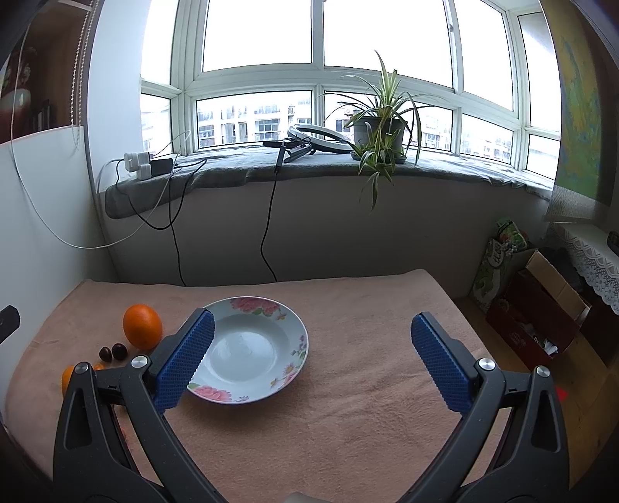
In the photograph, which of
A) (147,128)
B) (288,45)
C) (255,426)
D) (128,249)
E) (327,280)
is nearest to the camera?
(255,426)

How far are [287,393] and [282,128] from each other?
124.3 centimetres

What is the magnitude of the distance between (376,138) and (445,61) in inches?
53.00

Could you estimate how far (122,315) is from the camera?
1.062 ft

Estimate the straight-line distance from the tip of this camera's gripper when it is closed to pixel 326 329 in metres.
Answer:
0.22

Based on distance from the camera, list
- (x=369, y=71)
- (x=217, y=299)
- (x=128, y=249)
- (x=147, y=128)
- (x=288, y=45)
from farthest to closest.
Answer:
(x=369, y=71) > (x=288, y=45) > (x=147, y=128) > (x=128, y=249) > (x=217, y=299)

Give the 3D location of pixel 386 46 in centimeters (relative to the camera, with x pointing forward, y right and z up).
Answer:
(97.0, 43.8, 115.0)

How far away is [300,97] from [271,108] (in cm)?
16.9

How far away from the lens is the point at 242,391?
0.22 m

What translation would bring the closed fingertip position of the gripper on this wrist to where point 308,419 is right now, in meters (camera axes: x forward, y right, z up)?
(0.075, -0.004, -0.151)

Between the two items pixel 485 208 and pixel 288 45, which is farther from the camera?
pixel 288 45

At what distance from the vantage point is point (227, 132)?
1.15 m

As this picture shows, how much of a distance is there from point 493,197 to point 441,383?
2.401ft

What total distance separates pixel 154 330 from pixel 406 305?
1.298ft

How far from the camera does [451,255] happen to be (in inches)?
25.07

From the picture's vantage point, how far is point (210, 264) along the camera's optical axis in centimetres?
55.1

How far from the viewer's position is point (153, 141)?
2.754ft

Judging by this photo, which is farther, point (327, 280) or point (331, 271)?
point (331, 271)

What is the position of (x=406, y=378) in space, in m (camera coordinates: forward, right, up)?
(0.245, 0.118, -0.167)

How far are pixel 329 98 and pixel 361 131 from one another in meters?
0.76

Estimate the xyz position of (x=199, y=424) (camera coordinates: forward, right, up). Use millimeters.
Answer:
(184, -123, -199)

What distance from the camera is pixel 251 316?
0.33m

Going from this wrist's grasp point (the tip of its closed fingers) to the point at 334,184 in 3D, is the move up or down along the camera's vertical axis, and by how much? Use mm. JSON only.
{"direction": "up", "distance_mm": 168}

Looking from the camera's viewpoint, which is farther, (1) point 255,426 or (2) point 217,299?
(2) point 217,299

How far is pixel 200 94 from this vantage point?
0.97 meters

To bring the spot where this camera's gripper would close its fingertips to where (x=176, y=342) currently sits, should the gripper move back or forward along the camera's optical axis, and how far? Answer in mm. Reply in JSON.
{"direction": "back", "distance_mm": 53}

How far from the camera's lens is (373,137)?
0.42 m
